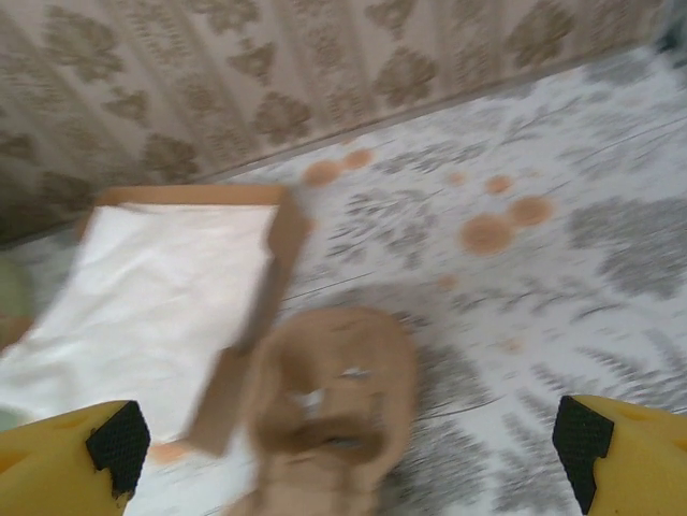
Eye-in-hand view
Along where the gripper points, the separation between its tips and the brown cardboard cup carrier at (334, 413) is 14.4 cm.
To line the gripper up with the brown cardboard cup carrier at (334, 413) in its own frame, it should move 0.8 cm left and 14.4 cm down.
